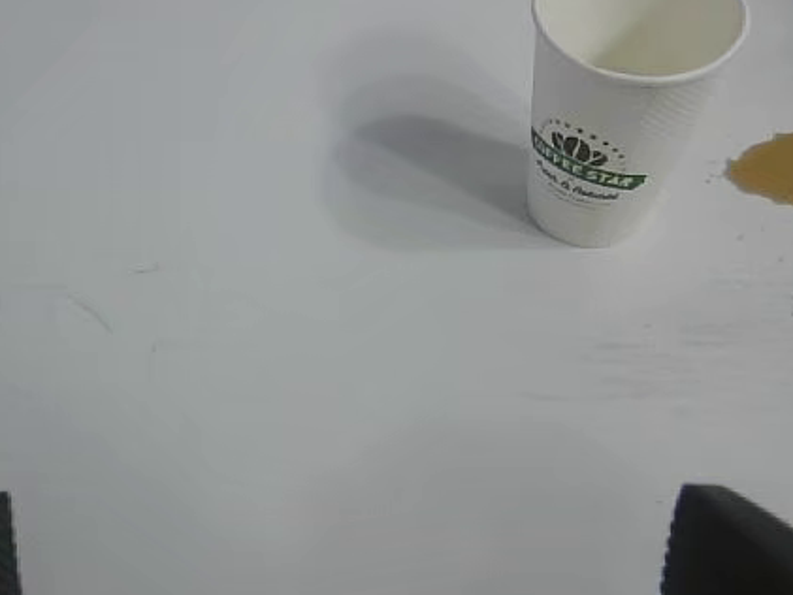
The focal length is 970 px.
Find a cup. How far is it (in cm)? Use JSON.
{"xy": [637, 23], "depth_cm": 45.1}
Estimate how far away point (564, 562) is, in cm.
39.0
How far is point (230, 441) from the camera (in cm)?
42.5
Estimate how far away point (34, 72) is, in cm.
56.5
